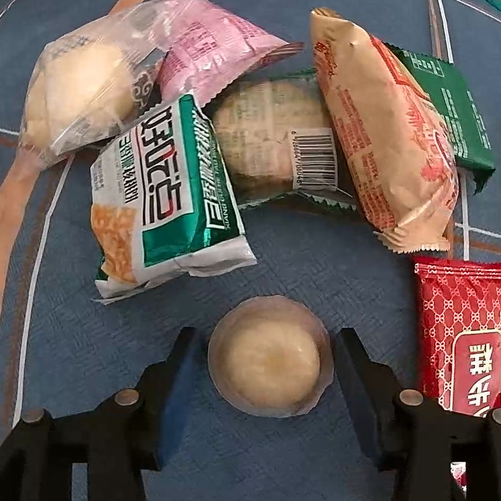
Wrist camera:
To pan the camera from the red flower-print packet @ 466,301 toward the pale round pastry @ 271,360, which way should it turn, left or right? -> Left
If the robot visits the beige packet @ 392,133 first and then the pale round pastry, which way does it travel between them, right or left? -> Left
If the arm reached for the image centre instead of the red flower-print packet @ 466,301, which way would it need to shift to reach the red flower-print packet @ 466,301, right or left? -> Right
